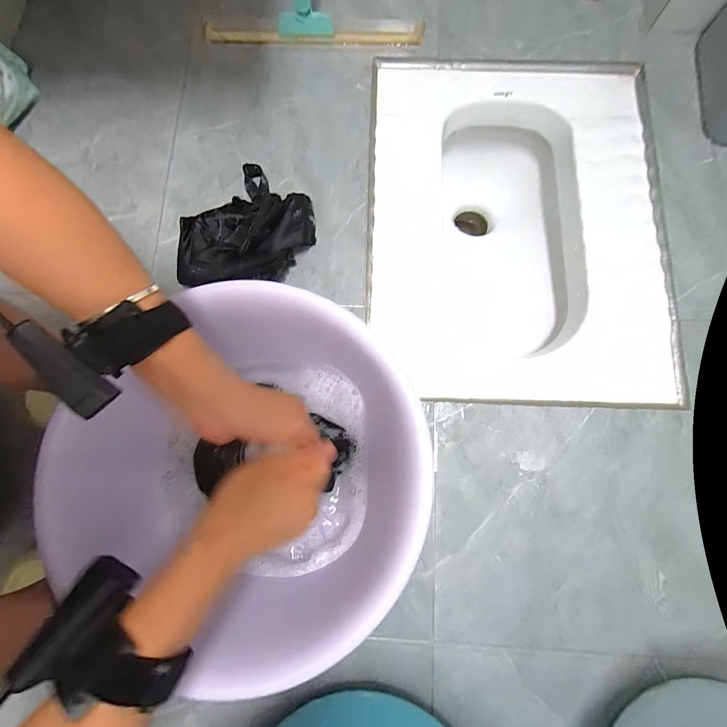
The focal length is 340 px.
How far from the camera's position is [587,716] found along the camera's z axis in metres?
0.38

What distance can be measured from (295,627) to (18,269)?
34.4 cm

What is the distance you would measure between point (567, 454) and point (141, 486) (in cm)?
51.7

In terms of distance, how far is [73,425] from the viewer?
369 millimetres

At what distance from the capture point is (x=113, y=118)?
1.814 feet

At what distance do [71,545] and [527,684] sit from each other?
0.51 m

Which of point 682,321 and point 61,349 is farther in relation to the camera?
point 682,321

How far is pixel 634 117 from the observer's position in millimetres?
532

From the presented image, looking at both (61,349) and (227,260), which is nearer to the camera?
(61,349)

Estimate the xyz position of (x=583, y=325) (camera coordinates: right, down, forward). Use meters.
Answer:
(0.302, -0.052, 0.472)

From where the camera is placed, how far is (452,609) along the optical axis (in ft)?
1.32

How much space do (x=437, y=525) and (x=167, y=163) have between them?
25.49 inches

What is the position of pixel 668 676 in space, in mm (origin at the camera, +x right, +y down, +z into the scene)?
(340, 349, 383)

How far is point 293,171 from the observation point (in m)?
0.52

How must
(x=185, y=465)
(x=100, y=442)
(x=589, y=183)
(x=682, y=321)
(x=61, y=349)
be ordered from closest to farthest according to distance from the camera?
(x=61, y=349) < (x=100, y=442) < (x=185, y=465) < (x=682, y=321) < (x=589, y=183)

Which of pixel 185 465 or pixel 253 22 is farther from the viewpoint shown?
pixel 253 22

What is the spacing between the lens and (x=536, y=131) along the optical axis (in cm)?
56.6

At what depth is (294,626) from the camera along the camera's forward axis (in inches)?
12.20

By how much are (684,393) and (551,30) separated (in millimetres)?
588

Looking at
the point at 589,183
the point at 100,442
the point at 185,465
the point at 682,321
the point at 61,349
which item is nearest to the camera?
the point at 61,349

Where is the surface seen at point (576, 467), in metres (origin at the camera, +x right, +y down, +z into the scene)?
(0.268, 0.131, 0.432)

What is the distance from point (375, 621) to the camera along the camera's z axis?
0.953 feet

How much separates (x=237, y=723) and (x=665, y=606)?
1.668 ft
